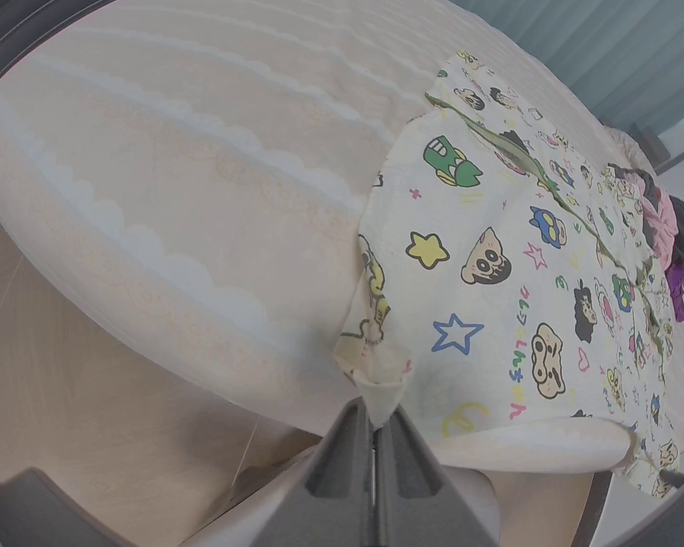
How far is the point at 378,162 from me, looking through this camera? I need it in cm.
14.7
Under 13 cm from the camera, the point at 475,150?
No.
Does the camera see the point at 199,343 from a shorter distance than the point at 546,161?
Yes.
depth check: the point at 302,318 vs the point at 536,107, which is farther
point at 536,107
